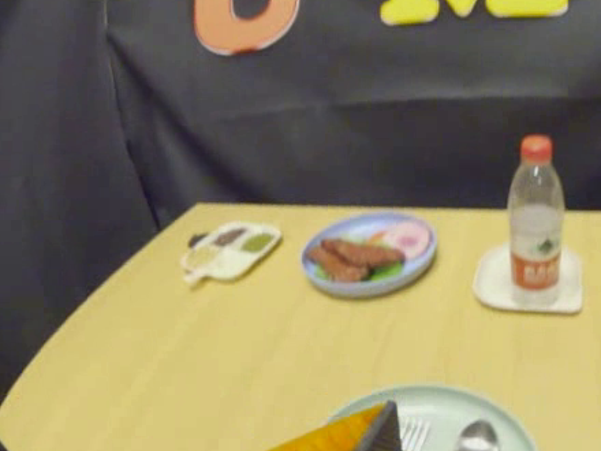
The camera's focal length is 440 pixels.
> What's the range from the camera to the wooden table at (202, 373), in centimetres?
52.3 centimetres from the camera.
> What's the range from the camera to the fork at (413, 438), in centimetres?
34.9 centimetres from the camera.
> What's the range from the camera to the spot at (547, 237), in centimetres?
40.0 centimetres from the camera.
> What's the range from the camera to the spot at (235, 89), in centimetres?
93.9 centimetres from the camera.
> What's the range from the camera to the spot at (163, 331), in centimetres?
62.8 centimetres from the camera.
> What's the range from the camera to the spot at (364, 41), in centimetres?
74.8 centimetres from the camera.
